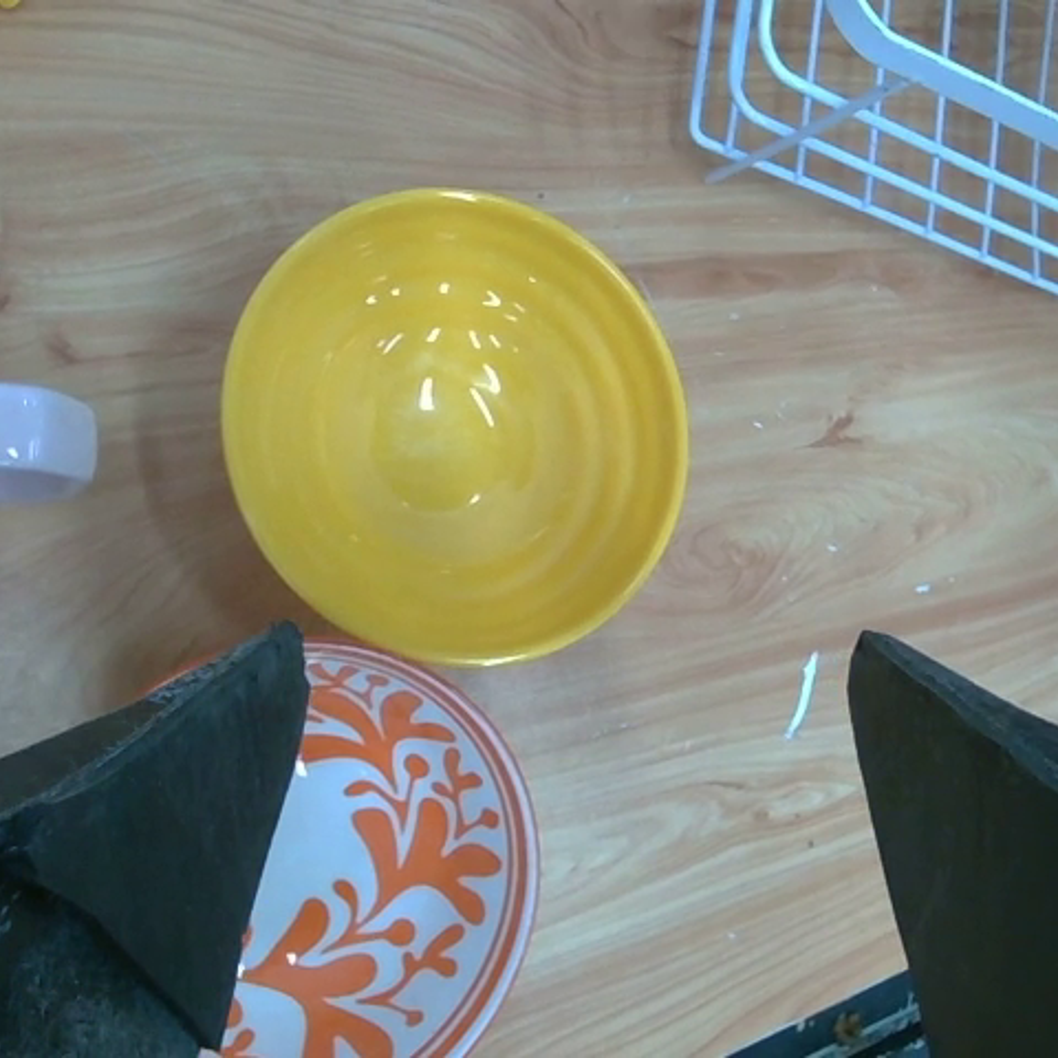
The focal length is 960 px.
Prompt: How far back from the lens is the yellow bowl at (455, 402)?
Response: 27.6 centimetres

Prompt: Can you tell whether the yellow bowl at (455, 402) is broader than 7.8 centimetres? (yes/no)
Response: yes

